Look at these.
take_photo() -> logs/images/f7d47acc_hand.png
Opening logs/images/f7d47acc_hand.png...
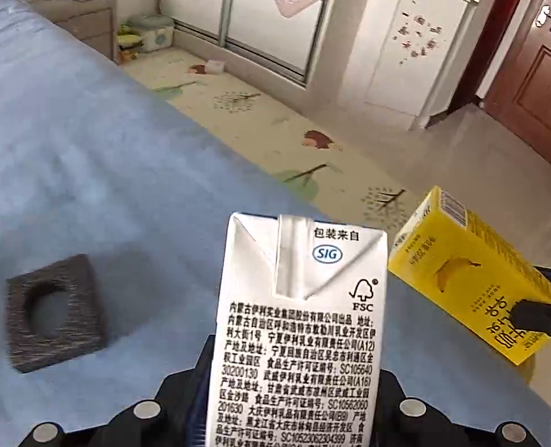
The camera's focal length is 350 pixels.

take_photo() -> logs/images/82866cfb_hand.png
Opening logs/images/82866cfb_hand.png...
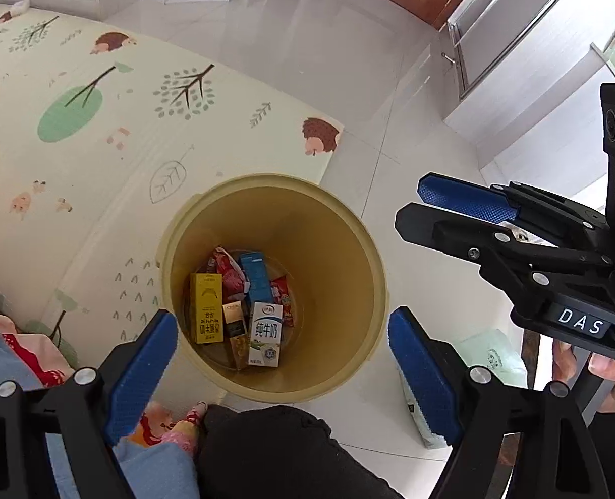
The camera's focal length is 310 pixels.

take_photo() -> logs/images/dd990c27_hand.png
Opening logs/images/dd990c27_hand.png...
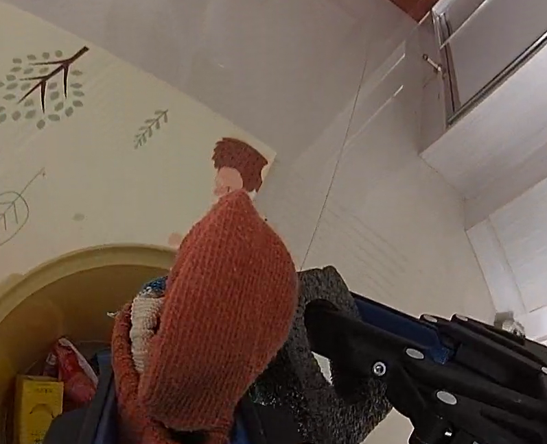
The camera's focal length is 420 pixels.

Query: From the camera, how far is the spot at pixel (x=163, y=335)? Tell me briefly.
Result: Roughly 7.2 cm.
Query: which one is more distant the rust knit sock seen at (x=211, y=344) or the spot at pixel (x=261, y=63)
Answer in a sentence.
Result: The spot at pixel (x=261, y=63) is deeper.
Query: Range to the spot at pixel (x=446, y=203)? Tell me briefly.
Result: Close to 113.4 cm.
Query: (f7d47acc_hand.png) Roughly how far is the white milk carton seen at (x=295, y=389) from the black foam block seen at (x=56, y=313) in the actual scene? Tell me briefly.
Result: approx 18.9 cm
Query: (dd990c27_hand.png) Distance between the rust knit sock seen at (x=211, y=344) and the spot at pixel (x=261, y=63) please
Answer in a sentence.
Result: That's roughly 102.2 cm.
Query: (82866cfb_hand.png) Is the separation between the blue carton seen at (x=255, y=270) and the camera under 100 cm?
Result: yep
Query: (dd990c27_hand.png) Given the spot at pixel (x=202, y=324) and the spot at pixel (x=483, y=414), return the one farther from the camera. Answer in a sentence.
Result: The farther one is the spot at pixel (x=483, y=414).
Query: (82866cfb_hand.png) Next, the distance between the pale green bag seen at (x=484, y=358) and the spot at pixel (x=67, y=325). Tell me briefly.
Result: About 82.3 cm, straight-line.
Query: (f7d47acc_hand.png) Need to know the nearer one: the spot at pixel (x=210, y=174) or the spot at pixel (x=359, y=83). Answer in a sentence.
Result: The spot at pixel (x=210, y=174) is nearer.
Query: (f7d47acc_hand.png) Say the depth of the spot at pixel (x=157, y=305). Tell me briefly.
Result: 21.3 cm or so.
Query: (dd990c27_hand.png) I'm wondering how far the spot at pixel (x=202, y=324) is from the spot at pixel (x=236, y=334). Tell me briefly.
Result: About 0.7 cm, straight-line.
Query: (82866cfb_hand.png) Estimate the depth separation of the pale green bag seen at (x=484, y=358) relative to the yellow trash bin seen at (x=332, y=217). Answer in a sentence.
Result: I'd say 9.8 cm.
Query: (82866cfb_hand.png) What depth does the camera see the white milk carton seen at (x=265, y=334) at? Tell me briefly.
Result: 52.0 cm.
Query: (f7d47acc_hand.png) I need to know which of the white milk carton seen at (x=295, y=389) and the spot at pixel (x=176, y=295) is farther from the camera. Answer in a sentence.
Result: It's the spot at pixel (x=176, y=295).
